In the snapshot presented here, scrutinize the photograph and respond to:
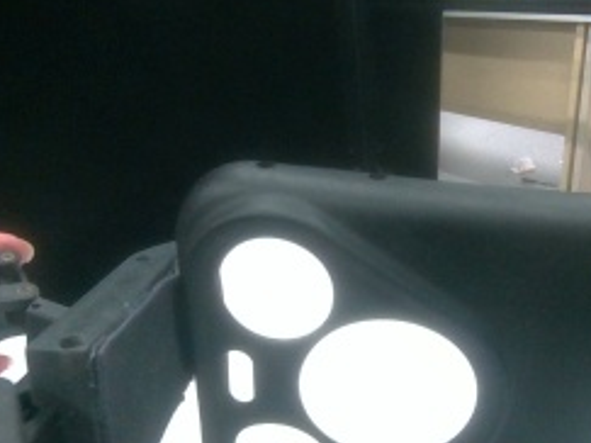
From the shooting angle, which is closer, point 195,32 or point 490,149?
point 195,32

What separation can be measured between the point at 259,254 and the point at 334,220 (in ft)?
0.041

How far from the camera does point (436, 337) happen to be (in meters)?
0.079

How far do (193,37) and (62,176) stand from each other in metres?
0.421

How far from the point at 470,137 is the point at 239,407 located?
2.544 metres

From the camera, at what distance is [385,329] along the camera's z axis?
8.0 cm

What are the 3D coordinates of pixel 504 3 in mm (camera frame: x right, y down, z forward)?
(466, -486, 1136)

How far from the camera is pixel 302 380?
85 millimetres

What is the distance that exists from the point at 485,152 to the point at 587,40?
961 millimetres

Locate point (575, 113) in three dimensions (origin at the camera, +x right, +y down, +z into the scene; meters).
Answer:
(0.854, -0.332, 1.527)

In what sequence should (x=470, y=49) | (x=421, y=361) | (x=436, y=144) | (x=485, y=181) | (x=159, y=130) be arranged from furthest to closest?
1. (x=485, y=181)
2. (x=470, y=49)
3. (x=436, y=144)
4. (x=159, y=130)
5. (x=421, y=361)

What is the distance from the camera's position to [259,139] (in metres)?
1.419

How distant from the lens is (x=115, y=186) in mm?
1185

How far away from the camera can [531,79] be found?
1609mm

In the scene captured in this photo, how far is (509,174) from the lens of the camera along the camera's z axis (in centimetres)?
213.4

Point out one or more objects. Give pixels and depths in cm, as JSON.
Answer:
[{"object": "black phone case", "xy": [417, 341], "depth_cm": 8.0}]

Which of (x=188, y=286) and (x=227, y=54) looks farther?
(x=227, y=54)

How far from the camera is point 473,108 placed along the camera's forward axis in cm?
182.8
